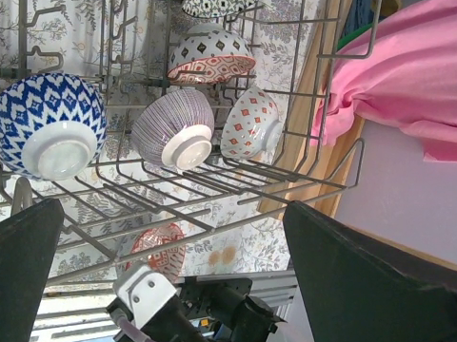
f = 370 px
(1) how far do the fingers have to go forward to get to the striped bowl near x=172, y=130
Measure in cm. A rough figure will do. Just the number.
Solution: 21
